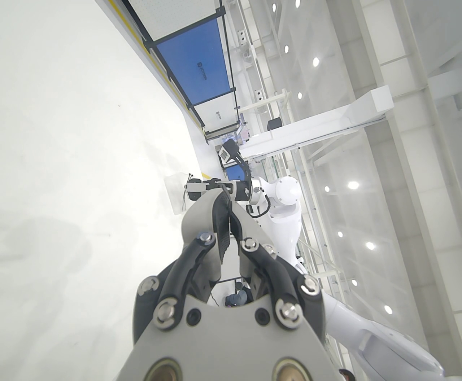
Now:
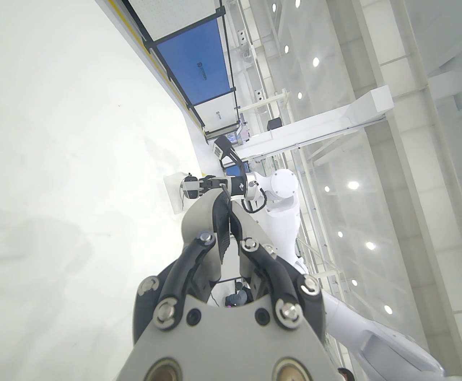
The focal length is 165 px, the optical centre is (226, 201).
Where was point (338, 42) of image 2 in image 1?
[337, 42]
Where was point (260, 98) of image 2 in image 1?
[260, 98]
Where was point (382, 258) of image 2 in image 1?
[382, 258]
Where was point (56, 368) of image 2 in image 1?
[56, 368]
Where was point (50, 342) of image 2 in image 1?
[50, 342]
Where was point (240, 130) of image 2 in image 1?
[240, 130]
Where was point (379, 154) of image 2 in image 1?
[379, 154]
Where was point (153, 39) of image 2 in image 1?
[153, 39]
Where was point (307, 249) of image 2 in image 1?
[307, 249]
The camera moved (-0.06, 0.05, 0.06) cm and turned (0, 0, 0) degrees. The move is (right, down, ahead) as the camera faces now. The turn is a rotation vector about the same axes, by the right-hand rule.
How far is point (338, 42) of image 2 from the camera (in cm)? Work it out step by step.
In image 1: (337, 42)
Lens distortion: too large to triangulate
Depth ≈ 282.6 cm
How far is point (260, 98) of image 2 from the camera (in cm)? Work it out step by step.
In image 1: (260, 98)
Lens distortion: small
With the camera's turn undone = (260, 98) rotated by (0, 0, 0) degrees = (260, 98)
Parallax in x = 260 - 260 = 0 px, too small to triangulate
Depth ≈ 432.0 cm
